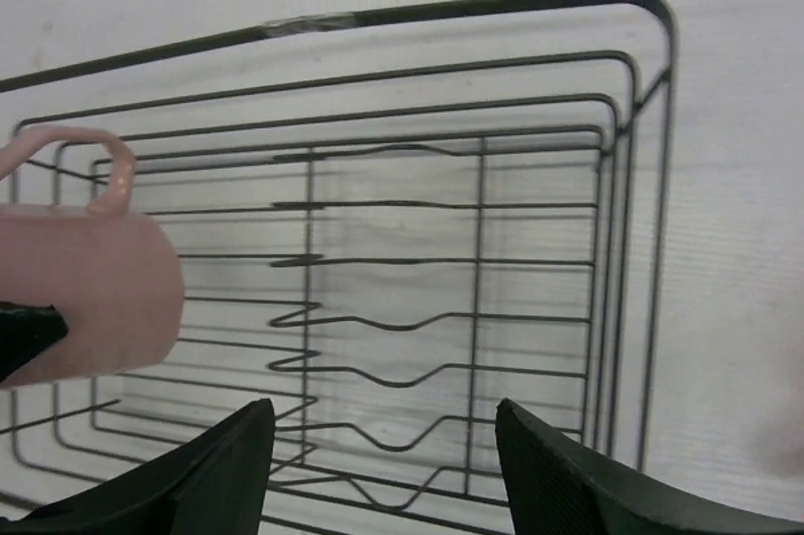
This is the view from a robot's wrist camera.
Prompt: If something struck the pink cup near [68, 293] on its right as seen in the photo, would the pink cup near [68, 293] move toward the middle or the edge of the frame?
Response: The edge.

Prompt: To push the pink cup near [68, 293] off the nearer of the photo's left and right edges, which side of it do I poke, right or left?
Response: Right.

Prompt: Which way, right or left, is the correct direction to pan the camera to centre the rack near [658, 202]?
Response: Right.

